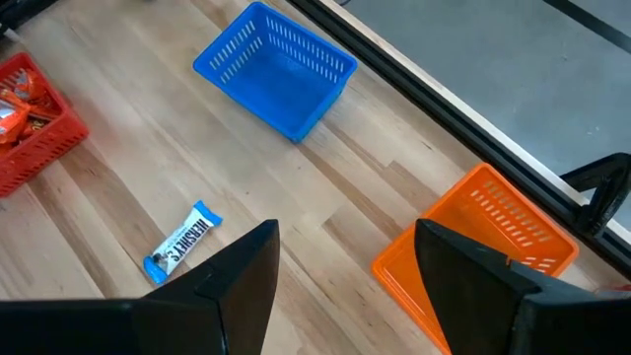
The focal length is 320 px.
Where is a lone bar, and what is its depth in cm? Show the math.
Location: (182, 242)
Edge pixels: (148, 275), (210, 210)
Size in pixels = √((210 - 148)² + (275 - 210)²) = 90 px
Physical size ≈ 9.2 cm
Distance from the camera = focal length · physical size / size in pixels = 320 · 9.2 / 90 = 32.7 cm
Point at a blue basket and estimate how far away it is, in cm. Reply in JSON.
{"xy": [277, 69], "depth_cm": 41.2}
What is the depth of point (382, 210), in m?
0.357
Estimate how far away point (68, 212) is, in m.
0.375
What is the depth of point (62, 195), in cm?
38.2
